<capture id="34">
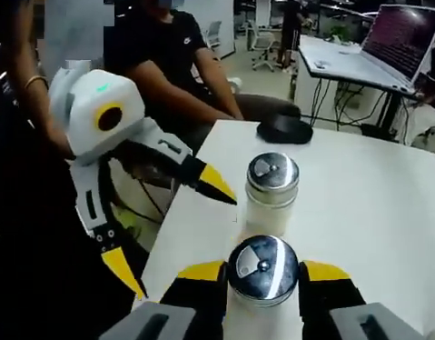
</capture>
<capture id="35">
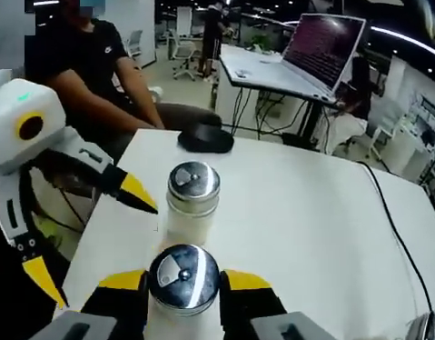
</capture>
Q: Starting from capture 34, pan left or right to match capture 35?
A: right
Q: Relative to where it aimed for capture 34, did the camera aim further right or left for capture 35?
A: right
